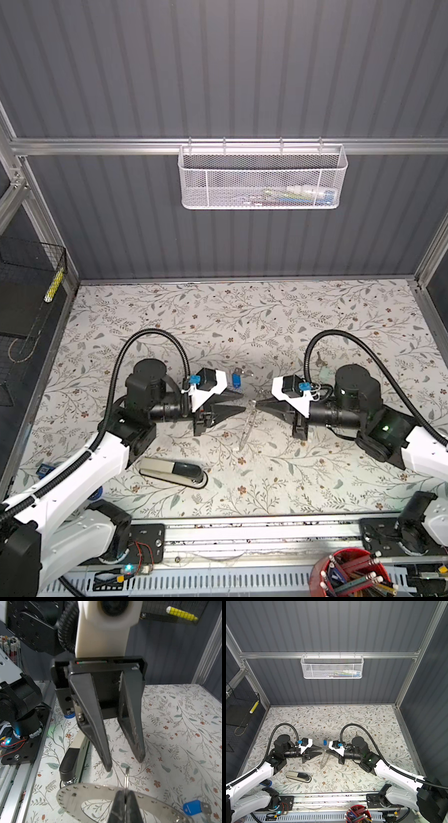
three-part gripper move to the blue-tagged key near (192, 808):
14.4 cm right; 20.0 cm down; 11.9 cm forward
